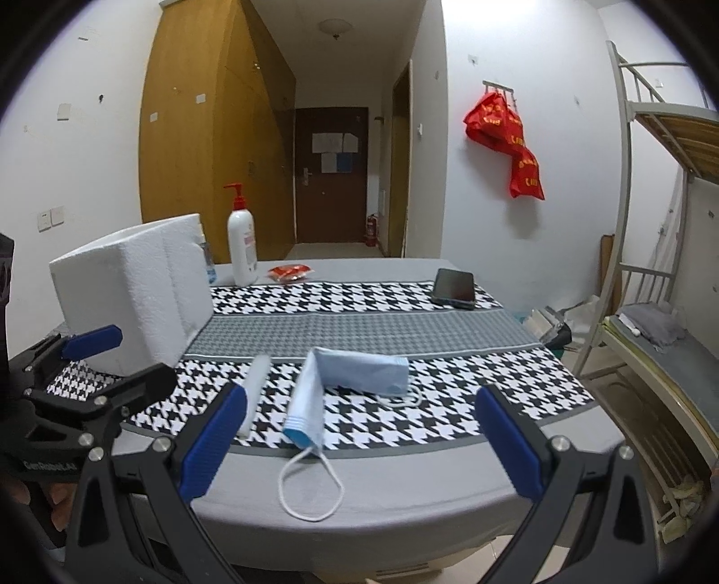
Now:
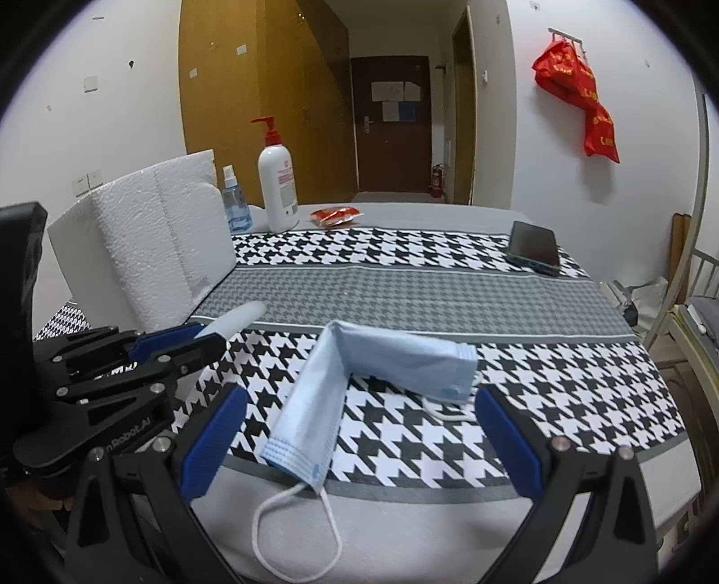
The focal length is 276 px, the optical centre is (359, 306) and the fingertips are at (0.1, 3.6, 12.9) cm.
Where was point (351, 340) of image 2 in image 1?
[327, 359]
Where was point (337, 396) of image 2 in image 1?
[320, 398]
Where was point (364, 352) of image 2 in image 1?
[336, 366]
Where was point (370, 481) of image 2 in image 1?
[351, 447]
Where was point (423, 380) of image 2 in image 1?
[375, 382]
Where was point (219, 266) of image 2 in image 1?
[203, 314]
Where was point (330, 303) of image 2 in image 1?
[299, 341]
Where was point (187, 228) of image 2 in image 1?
[182, 281]
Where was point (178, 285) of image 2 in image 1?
[177, 328]
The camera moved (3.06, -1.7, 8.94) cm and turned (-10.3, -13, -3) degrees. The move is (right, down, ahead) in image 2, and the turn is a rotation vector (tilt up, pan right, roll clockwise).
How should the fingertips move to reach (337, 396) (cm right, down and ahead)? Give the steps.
Same point in image 1: (320, 398)
Lens distortion: small
Without the rotation = (320, 398) rotated by (10.3, 13, 3) degrees = (380, 344)
Parallax in y = 344 - 396 = -52 px
Pixels from centre = 344 - 306 = 38 px
Depth = (focal length · move down - pixels from centre · move ahead) / parallax = (276 · (-1.7) - 38 · 8.94) / (-52) = (-469.2 - 339.72) / (-52) = -808.92 / (-52) = 15.6 cm
Right of the camera ≈ -1.3 cm
Down from the camera ≈ 5.3 cm
Offset = (right, down, depth) - fingertips = (-1.3, 5.3, 15.6) - (0.1, 3.6, 12.9) = (-1.4, 1.7, 2.7) cm
Would the fingertips close on that exact spot? no
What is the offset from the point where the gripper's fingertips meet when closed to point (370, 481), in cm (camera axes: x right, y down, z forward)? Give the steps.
Same point in image 1: (351, 447)
Lens distortion: too large to triangulate
Depth ≈ 12.6 cm
Right of the camera ≈ 0.5 cm
Down from the camera ≈ 9.4 cm
Offset = (right, down, depth) - fingertips = (0.5, 9.4, 12.6) - (0.1, 3.6, 12.9) = (0.4, 5.8, -0.3) cm
Would the fingertips close on that exact spot? no
